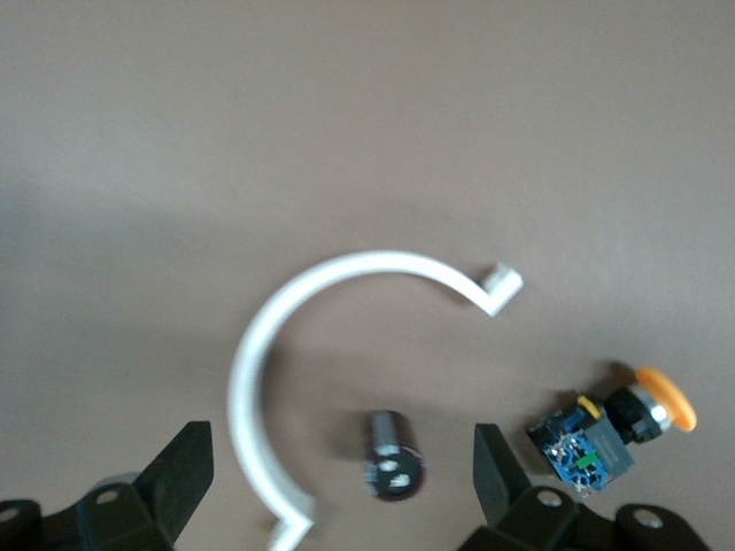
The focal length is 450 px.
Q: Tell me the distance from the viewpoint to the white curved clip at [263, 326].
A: 22.6 centimeters
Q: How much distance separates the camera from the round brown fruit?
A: I don't see the round brown fruit anywhere in the frame.
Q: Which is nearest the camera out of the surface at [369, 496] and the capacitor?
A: The capacitor
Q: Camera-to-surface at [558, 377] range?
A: 25.5 centimeters
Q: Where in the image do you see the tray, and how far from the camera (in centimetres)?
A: This photo doesn't show any tray.
